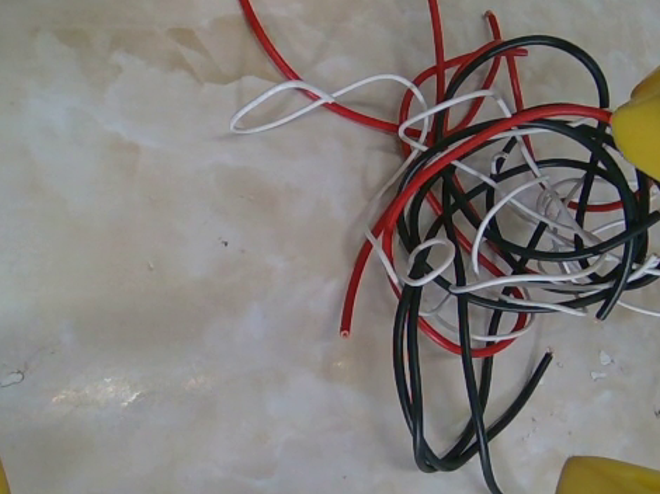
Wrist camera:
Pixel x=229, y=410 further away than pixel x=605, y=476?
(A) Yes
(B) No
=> A
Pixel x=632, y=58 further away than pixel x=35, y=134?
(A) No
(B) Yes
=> B
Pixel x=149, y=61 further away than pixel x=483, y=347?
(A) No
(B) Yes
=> A
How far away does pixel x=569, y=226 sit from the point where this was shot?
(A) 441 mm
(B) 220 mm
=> B
